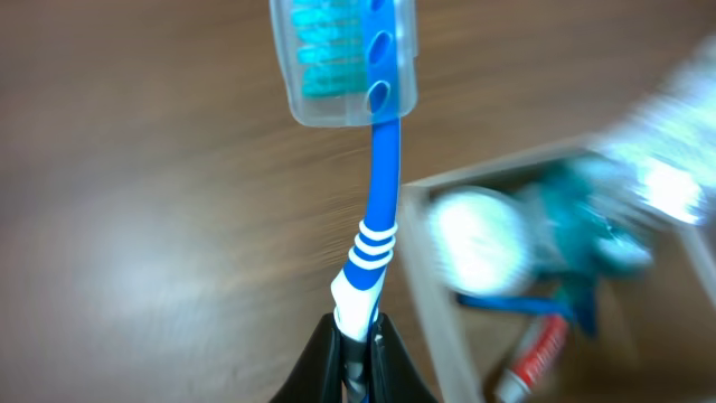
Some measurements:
How far does the spot at <511, 150> lie from the point of view of this shot? Roughly is fine.

~37 centimeters.

Tell me how far into the scene the spot at <157, 115> sits, measured from the camera. Roughly is fine.

~37 centimeters.

Using depth, how far is the spot at <627, 283> from the spot at <346, 244>? Roughly is fine.

~26 centimeters.

